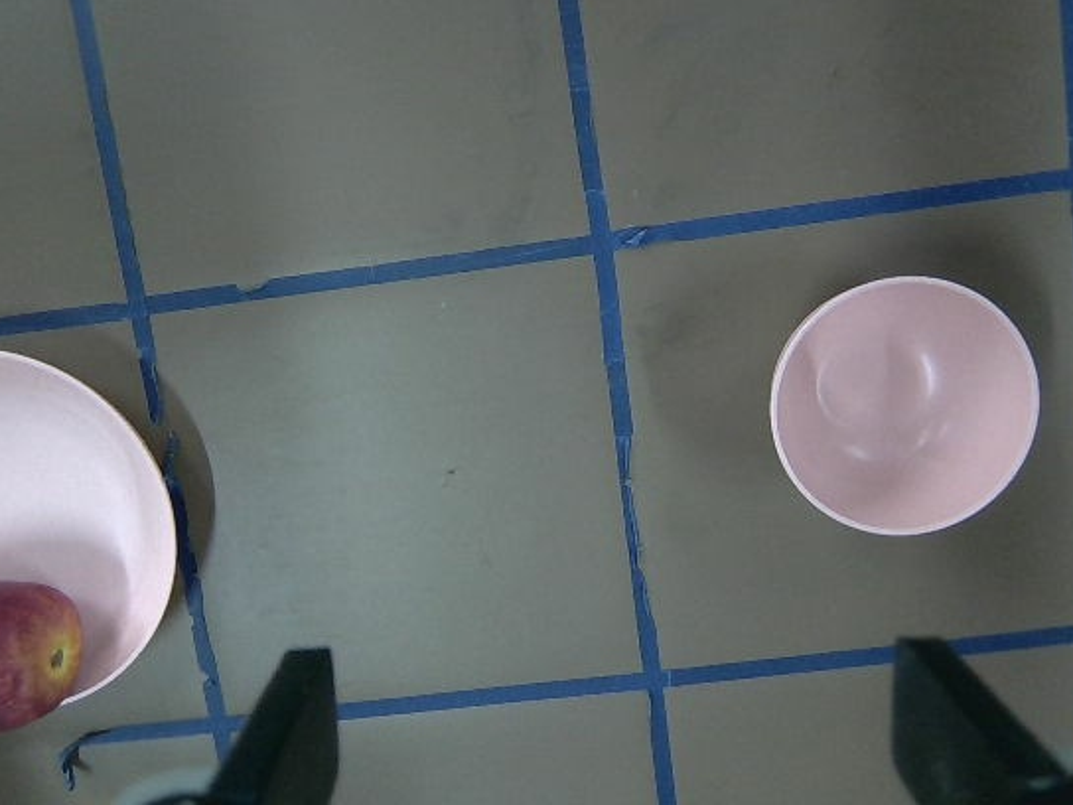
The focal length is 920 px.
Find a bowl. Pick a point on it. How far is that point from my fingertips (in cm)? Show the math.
Where the fingertips would meet: at (608, 664), depth ~ 16.0 cm
Bowl: at (906, 389), depth ~ 45.5 cm
Forward = object depth - fingertip depth = 45.5 - 16.0 = 29.5 cm
Right of the fingertips ~ 17.0 cm
Down from the fingertips ~ -3.0 cm
Distance = sqrt(forward**2 + right**2 + down**2) = sqrt(29.5**2 + 17.0**2 + (-3.0)**2) = 34.2 cm
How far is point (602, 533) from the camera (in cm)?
48.0
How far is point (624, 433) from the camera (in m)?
0.471
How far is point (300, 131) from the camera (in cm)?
45.3
